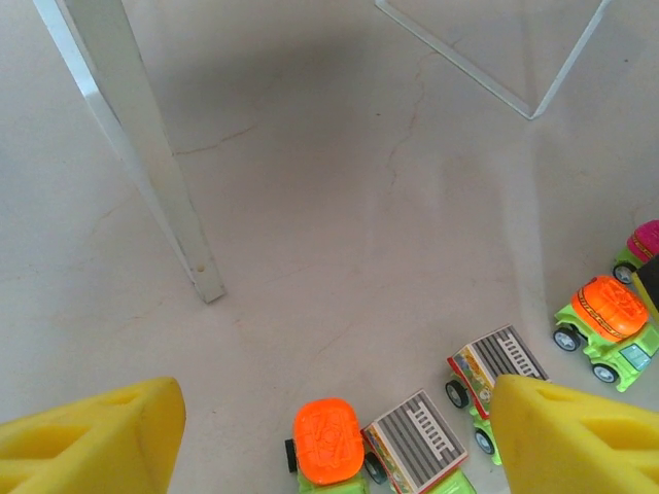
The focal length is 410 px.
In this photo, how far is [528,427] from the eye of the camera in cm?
7.7

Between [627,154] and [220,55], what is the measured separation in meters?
0.334

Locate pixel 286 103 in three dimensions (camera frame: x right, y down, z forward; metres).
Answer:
(-0.033, -0.110, 0.310)

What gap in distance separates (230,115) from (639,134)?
1.060 ft

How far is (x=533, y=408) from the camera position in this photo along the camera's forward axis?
0.075 metres

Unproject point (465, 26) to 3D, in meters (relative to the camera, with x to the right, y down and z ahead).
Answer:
(0.134, -0.217, 0.395)

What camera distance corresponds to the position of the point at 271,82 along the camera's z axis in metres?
0.323

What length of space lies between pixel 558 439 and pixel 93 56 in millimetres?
130

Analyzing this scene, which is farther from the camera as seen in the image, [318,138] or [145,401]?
[318,138]

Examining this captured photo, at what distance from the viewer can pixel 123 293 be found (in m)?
0.214

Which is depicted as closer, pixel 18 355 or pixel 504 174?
pixel 18 355

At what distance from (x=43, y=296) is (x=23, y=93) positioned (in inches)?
7.09

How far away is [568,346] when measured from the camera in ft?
0.690

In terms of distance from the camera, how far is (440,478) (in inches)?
5.71

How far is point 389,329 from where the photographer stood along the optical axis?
214mm

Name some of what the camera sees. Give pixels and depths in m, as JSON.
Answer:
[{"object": "striped-top truck", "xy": [417, 443], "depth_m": 0.150}, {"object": "white shelf leg", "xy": [144, 154], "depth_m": 0.127}, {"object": "orange-topped truck", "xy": [330, 443], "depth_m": 0.149}]

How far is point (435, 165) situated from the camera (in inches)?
11.21
